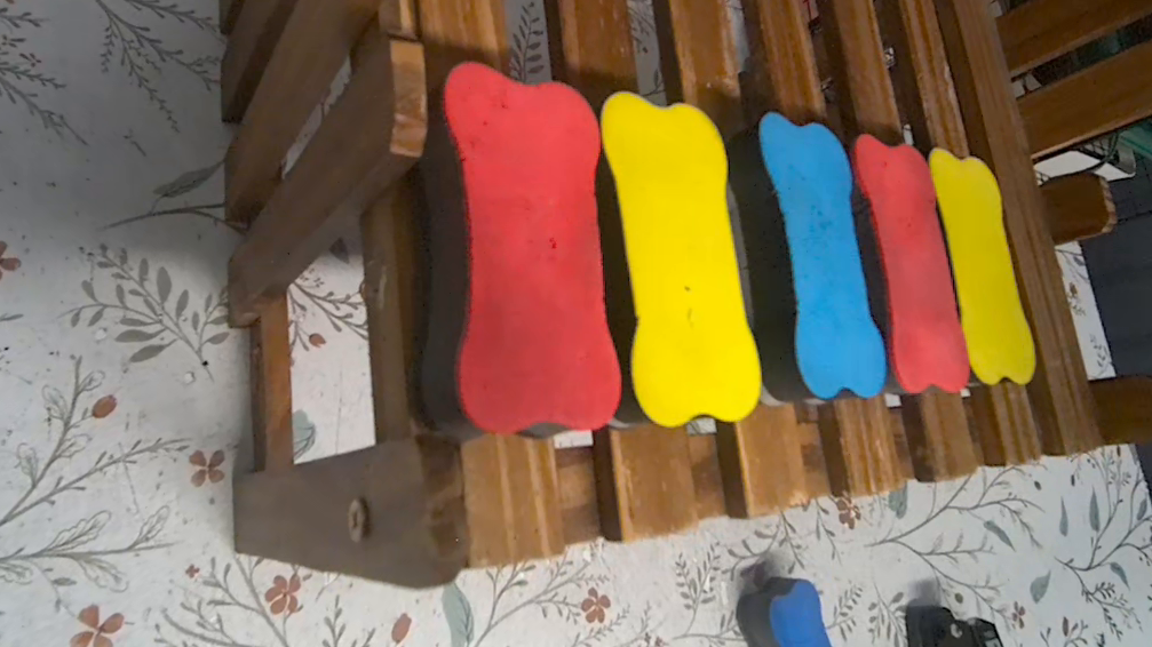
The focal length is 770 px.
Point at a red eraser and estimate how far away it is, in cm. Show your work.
Location: (927, 345)
Endpoints: (888, 145), (934, 387)
Span in the image = sqrt((934 - 888)^2 + (387 - 145)^2) = 246 px
Physical span: about 6.5 cm
Depth = focal length * physical span / span in the image = 770 * 6.5 / 246 = 20.3 cm
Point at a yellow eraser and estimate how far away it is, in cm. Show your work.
Location: (698, 369)
Endpoints: (663, 108), (700, 414)
Span in the image = sqrt((700 - 663)^2 + (414 - 108)^2) = 308 px
Physical span: about 6.6 cm
Depth = focal length * physical span / span in the image = 770 * 6.6 / 308 = 16.5 cm
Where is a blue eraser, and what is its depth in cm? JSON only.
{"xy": [781, 613], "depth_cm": 35.0}
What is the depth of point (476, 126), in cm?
15.0
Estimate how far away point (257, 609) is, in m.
0.261
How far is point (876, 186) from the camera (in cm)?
21.5
